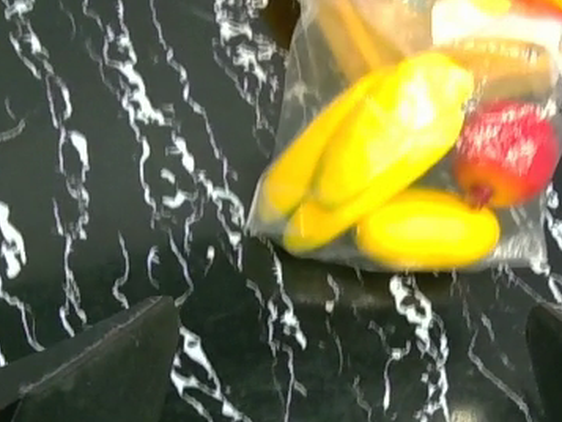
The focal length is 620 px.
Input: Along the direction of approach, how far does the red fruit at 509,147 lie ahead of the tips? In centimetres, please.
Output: 23.4 cm
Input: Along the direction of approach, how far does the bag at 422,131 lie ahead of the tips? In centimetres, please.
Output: 21.9 cm
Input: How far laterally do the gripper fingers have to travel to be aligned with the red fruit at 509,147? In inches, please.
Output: Right: 4.0 in
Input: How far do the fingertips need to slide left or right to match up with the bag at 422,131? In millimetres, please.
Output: Right: 40 mm
